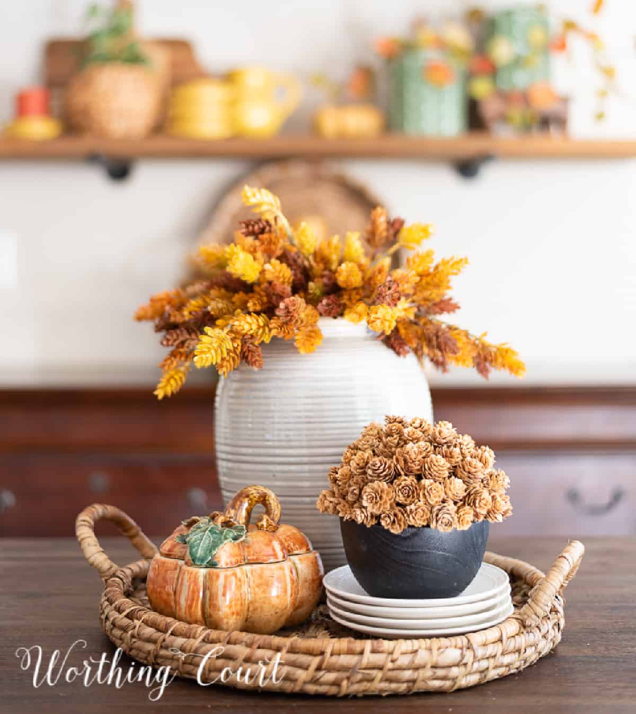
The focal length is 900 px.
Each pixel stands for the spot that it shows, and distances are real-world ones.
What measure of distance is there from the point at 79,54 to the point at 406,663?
8.10 feet

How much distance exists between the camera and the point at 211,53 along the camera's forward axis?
2.75 metres

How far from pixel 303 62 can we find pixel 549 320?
1096 mm

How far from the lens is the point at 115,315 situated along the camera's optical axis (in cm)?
278

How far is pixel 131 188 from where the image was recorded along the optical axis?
2.78 metres

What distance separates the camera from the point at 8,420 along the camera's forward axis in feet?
7.27

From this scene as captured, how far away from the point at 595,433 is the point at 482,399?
0.94 feet

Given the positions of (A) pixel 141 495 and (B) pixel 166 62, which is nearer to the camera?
(A) pixel 141 495

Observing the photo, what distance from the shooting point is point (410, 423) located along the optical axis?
0.80 m

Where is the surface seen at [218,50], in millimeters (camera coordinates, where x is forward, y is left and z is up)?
(2748, 305, 935)

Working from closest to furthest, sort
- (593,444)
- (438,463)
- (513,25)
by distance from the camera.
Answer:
(438,463) < (593,444) < (513,25)

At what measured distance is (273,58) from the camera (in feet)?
9.04

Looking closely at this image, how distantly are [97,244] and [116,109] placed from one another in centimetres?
46

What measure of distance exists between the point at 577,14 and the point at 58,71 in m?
1.59

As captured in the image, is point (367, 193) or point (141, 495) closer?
point (141, 495)

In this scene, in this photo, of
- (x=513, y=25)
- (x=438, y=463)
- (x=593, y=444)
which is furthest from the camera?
(x=513, y=25)

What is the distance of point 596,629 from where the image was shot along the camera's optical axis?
817 mm

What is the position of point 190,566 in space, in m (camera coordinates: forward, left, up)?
(0.75, 0.11, -0.17)

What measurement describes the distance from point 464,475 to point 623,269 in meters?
2.24

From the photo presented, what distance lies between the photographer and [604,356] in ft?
9.13

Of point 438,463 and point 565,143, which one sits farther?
point 565,143

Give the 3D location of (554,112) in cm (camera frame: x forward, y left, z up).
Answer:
(255, -67, 69)

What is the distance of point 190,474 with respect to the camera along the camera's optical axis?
2.20 meters
